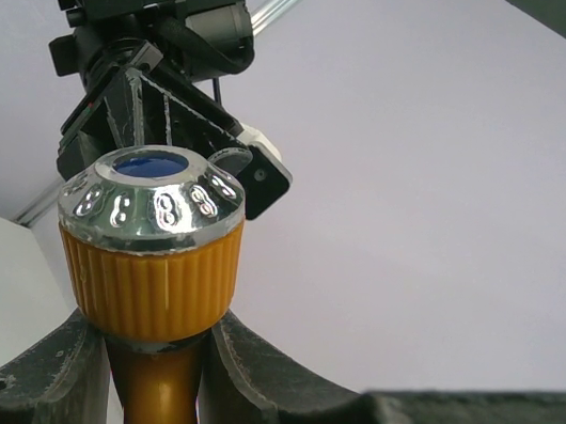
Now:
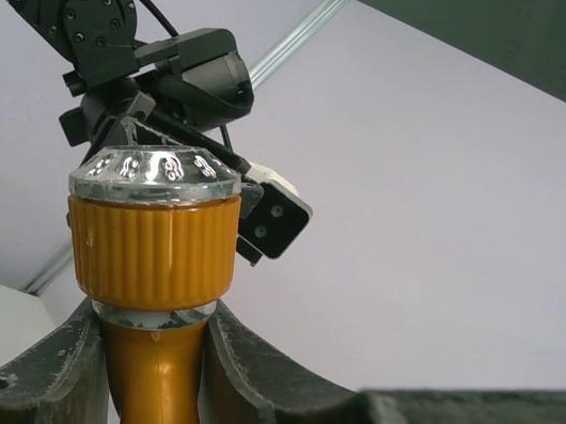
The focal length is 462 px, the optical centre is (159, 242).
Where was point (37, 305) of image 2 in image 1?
[30, 239]
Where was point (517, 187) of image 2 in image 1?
[533, 151]
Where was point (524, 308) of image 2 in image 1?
[521, 275]
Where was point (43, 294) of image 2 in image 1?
[35, 226]
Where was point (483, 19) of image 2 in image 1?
out of view
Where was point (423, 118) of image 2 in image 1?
[446, 70]
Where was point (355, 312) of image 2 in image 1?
[350, 267]
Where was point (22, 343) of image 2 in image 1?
[12, 274]
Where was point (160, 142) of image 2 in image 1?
moved
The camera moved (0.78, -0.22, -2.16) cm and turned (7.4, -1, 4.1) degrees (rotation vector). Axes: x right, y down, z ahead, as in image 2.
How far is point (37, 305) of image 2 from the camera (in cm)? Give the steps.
Same point in image 1: (30, 239)
Lens distortion: small
Corrected for the turn = (30, 239) rotated by (-7.4, 1, -4.1) degrees = (40, 308)
Shift in x = 40 - 37 = 3 px, too small to triangulate
Depth ~ 99.3 cm
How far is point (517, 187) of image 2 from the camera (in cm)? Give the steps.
Same point in image 1: (533, 151)
Lens distortion: too large to triangulate
Depth ~ 70.3 cm
